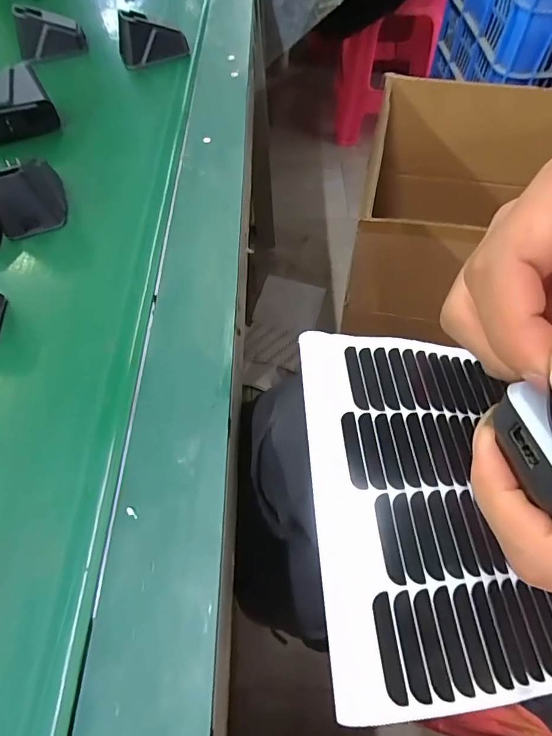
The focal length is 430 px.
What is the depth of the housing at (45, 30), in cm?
46.0
